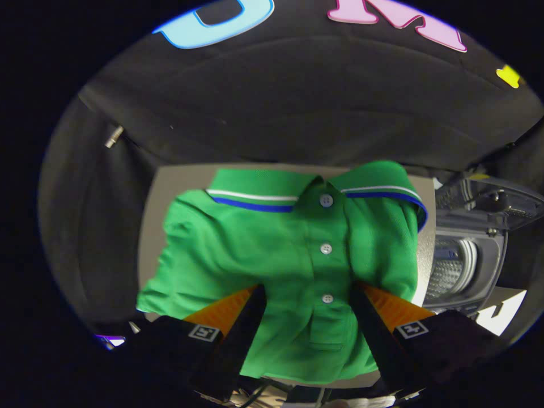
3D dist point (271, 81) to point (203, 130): 34.7 cm
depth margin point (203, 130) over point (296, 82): 24.6 cm
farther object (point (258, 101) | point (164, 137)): point (164, 137)
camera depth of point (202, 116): 52.6 cm
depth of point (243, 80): 36.8 cm
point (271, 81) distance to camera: 36.6 cm
